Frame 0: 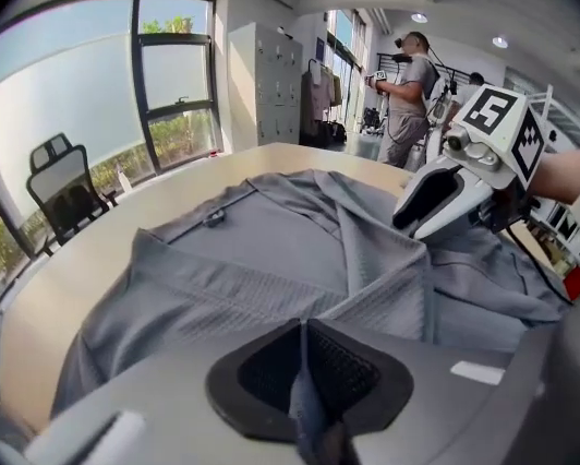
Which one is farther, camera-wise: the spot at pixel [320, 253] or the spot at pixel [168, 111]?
The spot at pixel [168, 111]
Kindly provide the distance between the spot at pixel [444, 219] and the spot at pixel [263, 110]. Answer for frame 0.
Approx. 2.010 meters
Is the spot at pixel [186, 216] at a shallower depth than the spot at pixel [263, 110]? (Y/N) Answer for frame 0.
Y
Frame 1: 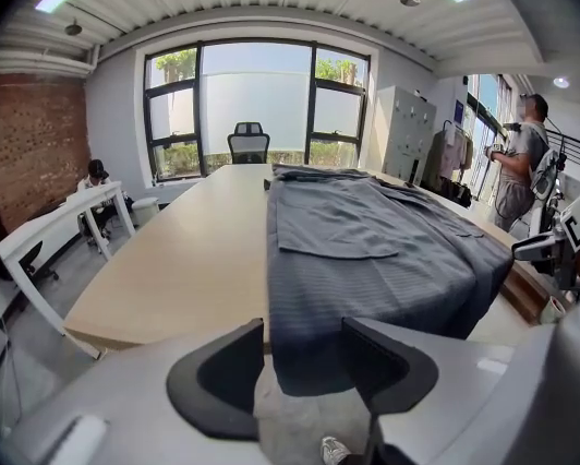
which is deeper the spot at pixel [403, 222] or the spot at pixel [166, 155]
The spot at pixel [166, 155]
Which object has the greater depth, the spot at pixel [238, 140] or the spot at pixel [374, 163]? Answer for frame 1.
The spot at pixel [374, 163]
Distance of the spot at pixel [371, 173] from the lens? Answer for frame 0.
Approx. 0.388 meters
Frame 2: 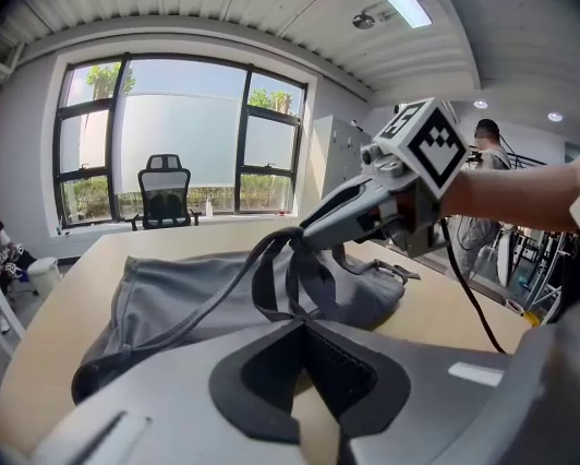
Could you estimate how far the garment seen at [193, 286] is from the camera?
Approx. 0.253 meters
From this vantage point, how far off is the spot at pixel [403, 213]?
Approx. 0.145 meters
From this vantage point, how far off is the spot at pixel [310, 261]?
Approx. 0.177 meters
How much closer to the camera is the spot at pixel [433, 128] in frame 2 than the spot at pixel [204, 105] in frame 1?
1.898 meters
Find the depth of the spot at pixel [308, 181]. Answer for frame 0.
Approx. 0.291 meters
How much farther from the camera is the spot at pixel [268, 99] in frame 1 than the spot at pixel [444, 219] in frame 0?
1.975 meters
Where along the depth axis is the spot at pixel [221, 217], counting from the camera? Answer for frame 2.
Approx. 2.154 meters
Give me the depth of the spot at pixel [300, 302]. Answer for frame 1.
Approx. 0.116 meters
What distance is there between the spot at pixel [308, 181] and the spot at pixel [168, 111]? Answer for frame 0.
Approx. 2.162 meters
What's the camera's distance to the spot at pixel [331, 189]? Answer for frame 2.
Approx. 2.141 meters
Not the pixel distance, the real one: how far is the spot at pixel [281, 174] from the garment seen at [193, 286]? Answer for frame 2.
Approx. 2.517 meters
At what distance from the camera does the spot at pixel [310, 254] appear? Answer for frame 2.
Approx. 0.175 meters
